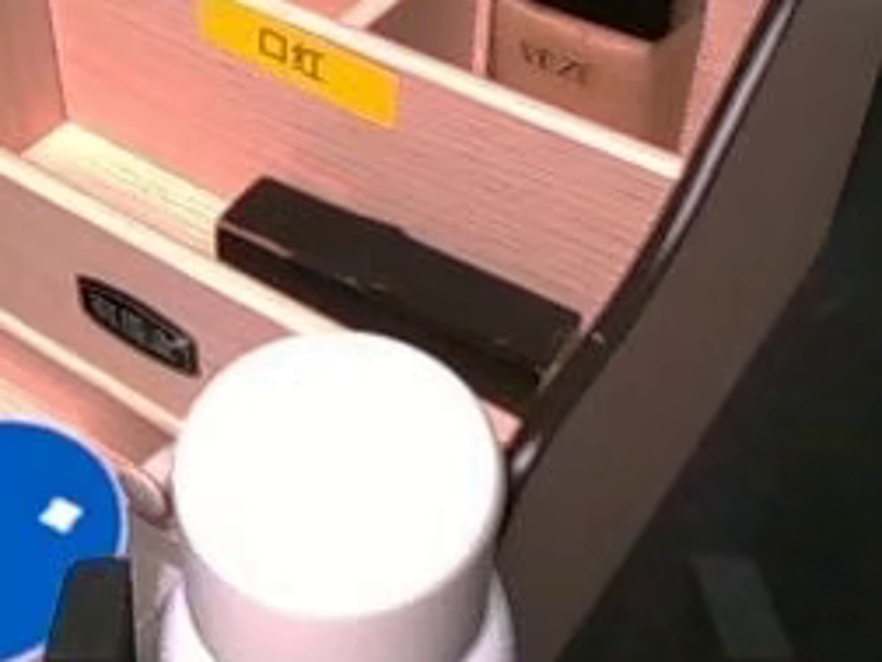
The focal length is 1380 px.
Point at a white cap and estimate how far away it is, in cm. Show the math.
Position in the image: (337, 467)
Opposite edges: (180, 523), (495, 523)
Size in pixels = 495 − 180 = 315 px
Physical size ≈ 3.3 cm
Distance from the camera = focal length × physical size / size in pixels = 1380 × 3.3 / 315 = 14.5 cm
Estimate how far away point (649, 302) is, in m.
0.225
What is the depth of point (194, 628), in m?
0.158
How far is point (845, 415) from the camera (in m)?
0.332
